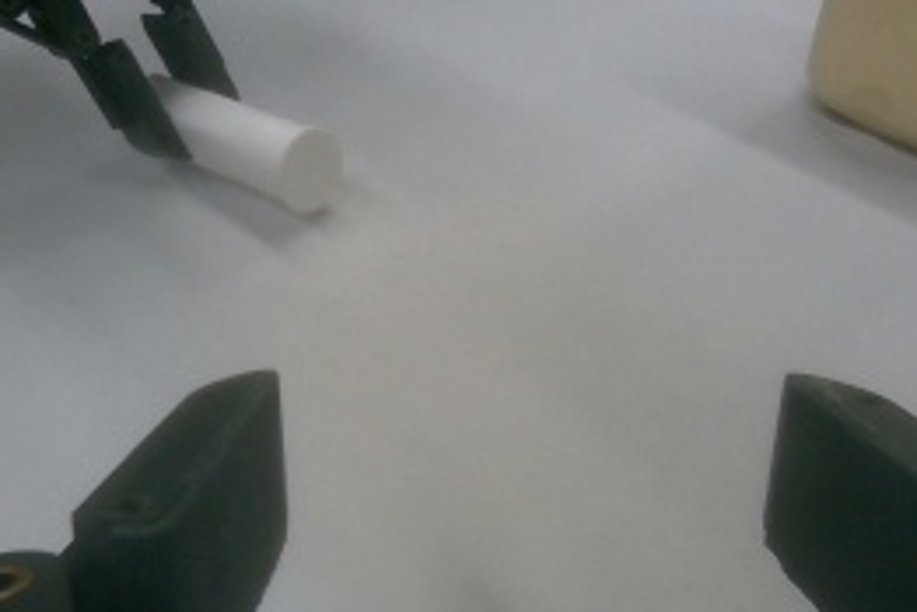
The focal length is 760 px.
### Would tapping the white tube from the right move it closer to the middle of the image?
no

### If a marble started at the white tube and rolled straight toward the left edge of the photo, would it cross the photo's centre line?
no

